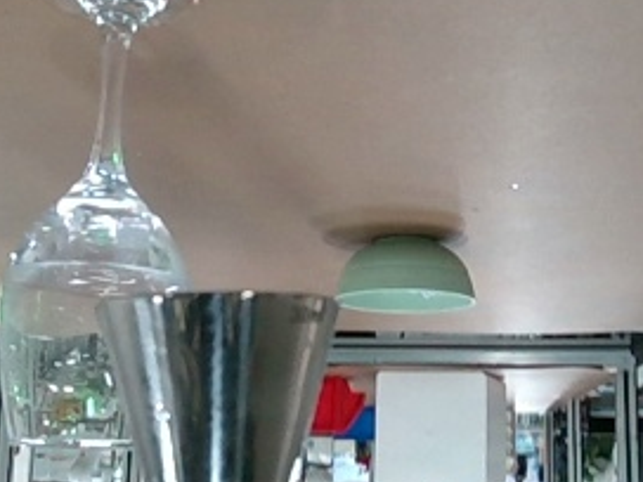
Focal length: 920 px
Seen from the camera, the spot at (100, 374) lies at a depth of 36 centimeters.
Seen from the camera, the spot at (225, 81) lies at a depth of 50 centimeters.
The depth of the spot at (559, 322) is 140 centimeters.
In camera coordinates, the spot at (450, 305) has a depth of 90 centimeters.
In the depth comparison of the spot at (306, 310) and the spot at (247, 204), the closer one is the spot at (306, 310).
